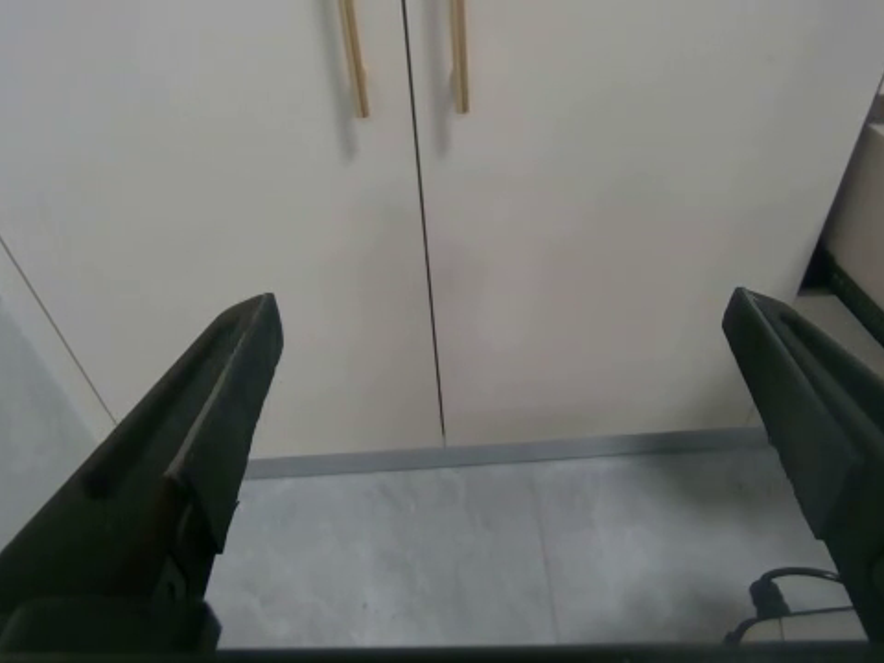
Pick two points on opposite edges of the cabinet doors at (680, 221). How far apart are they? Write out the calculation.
Actual span ≈ 40.5 cm
Edges: (428, 221), (822, 221)
Span in pixels = 822 − 428 = 394 px
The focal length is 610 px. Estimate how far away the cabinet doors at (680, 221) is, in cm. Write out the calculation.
Depth = focal length × actual span / span in pixels = 610 × 40.5 / 394 = 62.7 cm
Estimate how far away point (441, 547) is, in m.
0.822
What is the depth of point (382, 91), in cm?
51.0
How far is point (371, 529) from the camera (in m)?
0.848
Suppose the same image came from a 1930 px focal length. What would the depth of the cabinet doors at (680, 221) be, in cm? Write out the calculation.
Depth = focal length × actual span / span in pixels = 1930 × 40.5 / 394 = 198.4 cm
